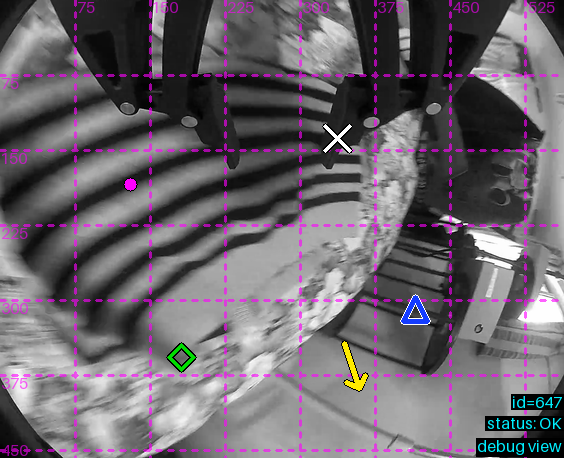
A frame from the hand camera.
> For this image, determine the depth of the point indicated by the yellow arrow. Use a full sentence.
The depth of the point indicated by the yellow arrow is 21.0 in.
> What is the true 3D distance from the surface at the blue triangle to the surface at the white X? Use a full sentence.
The vector from the surface at the blue triangle to the surface at the white X has a length of 25.0 in.
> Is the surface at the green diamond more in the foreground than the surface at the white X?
no
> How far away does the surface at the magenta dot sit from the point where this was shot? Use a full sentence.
The distance between the lens and the surface at the magenta dot is 4.6 in.
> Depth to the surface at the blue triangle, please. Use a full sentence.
From where the picture was taken, the surface at the blue triangle is about 20.1 in away.
